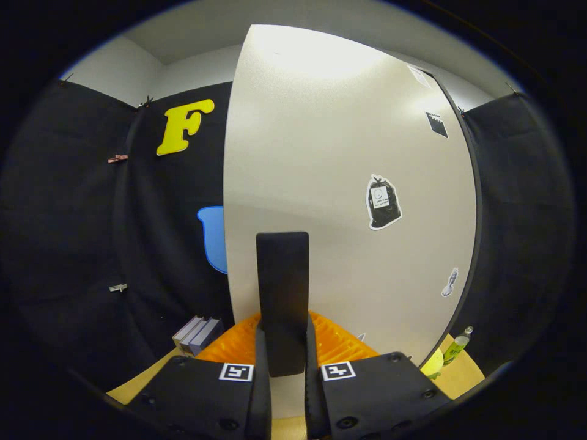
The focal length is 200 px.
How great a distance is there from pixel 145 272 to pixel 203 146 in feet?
2.194

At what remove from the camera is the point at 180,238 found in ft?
2.309

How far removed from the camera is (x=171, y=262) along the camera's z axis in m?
0.688

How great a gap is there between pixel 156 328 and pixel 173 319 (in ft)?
0.414

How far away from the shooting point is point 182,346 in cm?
34.7

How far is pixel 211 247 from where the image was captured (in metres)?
0.711

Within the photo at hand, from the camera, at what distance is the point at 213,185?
0.719 meters

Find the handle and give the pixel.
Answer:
(283,299)

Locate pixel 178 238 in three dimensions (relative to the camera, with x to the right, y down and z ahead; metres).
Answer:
(-0.456, 0.081, 0.703)

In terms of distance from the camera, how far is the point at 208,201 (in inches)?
28.23

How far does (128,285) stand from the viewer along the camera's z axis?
2.026 ft

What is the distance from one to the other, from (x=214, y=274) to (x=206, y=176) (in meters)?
0.442

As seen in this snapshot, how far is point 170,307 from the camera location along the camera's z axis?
0.676 m

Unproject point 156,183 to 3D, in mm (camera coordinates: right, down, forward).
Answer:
(-581, -186, 702)

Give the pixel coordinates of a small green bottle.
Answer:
(457,344)

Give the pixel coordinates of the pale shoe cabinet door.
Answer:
(344, 183)

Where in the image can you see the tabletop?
(460,373)

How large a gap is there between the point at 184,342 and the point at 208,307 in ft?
1.212
